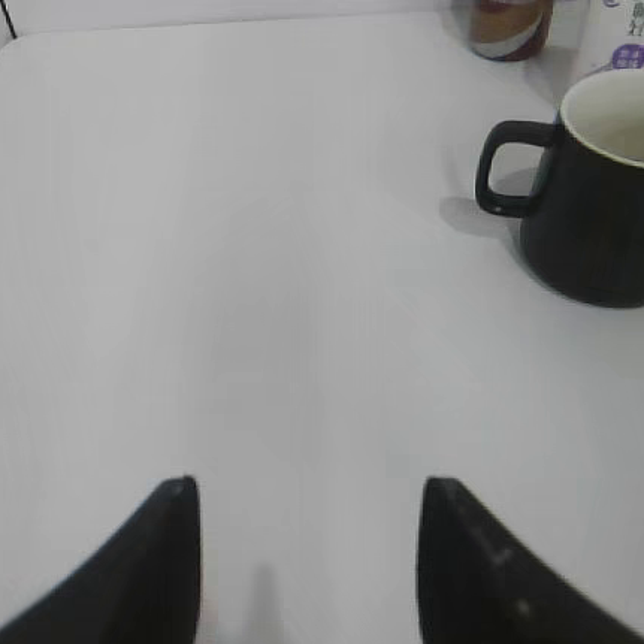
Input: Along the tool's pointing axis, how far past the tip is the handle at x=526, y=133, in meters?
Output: Looking down the gripper's axis, the fingertips are behind the handle at x=526, y=133 by 0.277 meters.
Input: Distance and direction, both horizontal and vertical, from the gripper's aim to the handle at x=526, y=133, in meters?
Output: For a straight-on approach to the handle at x=526, y=133, shift the end effector 0.113 meters to the right and 0.034 meters up.
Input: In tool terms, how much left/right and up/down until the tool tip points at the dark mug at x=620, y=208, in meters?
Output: The end effector points straight at the dark mug at x=620, y=208 after shifting 0.147 meters to the right and 0.005 meters up.
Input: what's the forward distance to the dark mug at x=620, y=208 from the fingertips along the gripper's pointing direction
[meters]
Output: Ignoring sideways offset, the dark mug at x=620, y=208 is ahead of the fingertips along the gripper's pointing direction by 0.236 meters.
